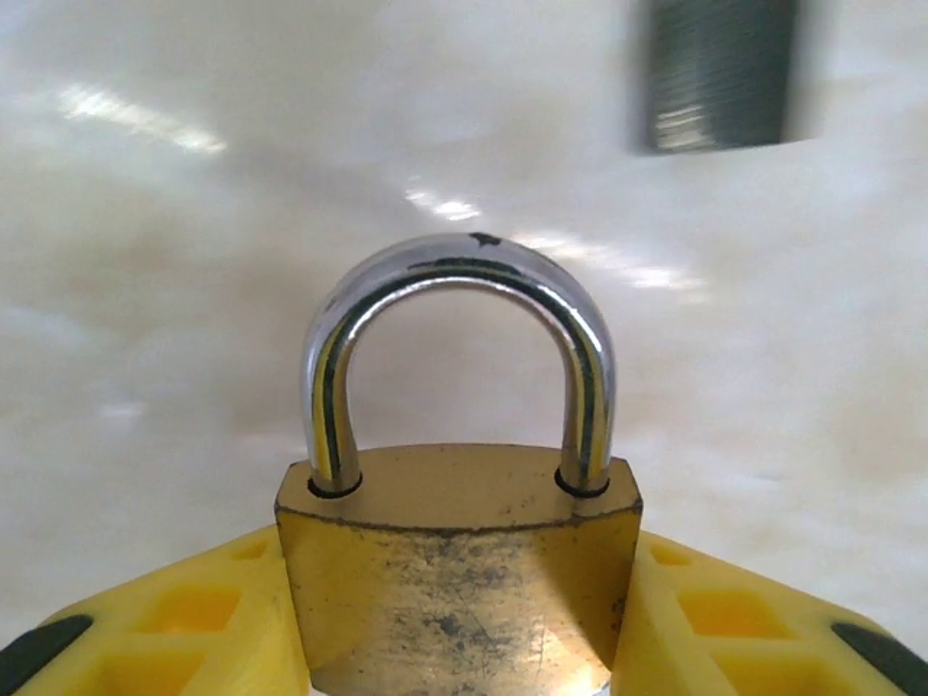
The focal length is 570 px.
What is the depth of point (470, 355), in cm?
12.4
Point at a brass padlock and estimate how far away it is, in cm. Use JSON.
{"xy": [466, 569], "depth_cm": 6.8}
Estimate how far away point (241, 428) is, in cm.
11.7
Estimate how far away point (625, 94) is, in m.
0.113
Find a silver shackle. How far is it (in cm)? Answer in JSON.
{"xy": [482, 261], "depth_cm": 6.4}
